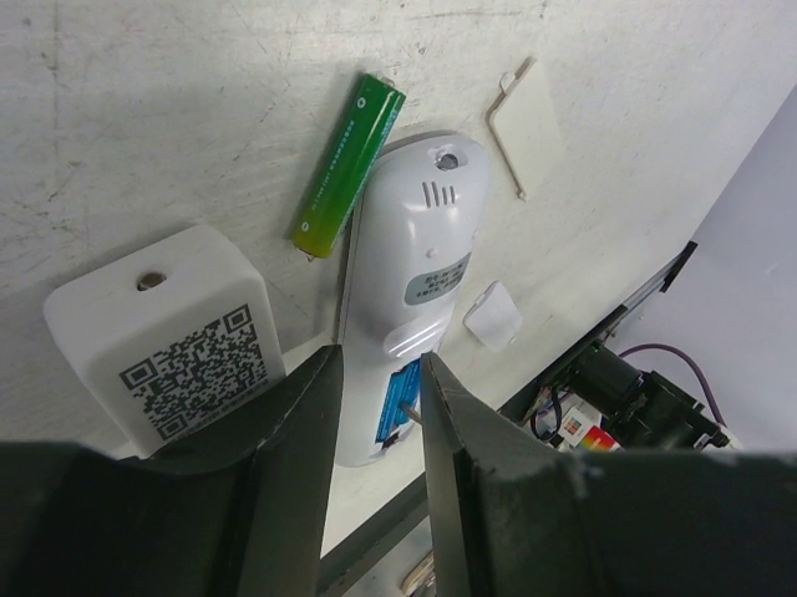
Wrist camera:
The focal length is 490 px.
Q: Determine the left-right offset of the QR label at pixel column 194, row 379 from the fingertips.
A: 3.4 cm to the left
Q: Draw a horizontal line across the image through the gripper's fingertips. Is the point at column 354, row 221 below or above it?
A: Above
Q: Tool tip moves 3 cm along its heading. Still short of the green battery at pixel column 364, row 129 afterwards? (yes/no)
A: No
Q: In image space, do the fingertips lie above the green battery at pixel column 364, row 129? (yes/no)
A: No
